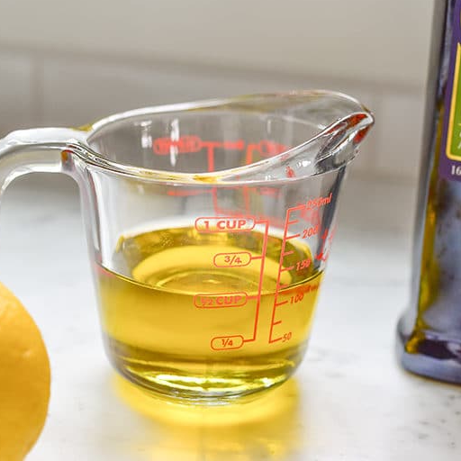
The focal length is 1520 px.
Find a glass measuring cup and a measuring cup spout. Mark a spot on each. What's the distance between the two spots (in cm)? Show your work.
Glass measuring cup: pixel (194, 231), depth ≈ 51.0 cm
Measuring cup spout: pixel (317, 147), depth ≈ 50.0 cm
Offset across the image ≈ 4.9 cm
Depth offset = 51.0 − 50.0 = 1.0 cm
Total distance = √(offset across the image² + depth offset²) = √(4.9² + 1.0²) = 5.0 cm
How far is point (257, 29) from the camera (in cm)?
69.8
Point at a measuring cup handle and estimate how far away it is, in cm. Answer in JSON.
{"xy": [1, 176], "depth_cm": 50.0}
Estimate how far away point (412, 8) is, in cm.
67.6
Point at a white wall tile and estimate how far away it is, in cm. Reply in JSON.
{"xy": [166, 85], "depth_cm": 71.9}
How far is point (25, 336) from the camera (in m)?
0.447
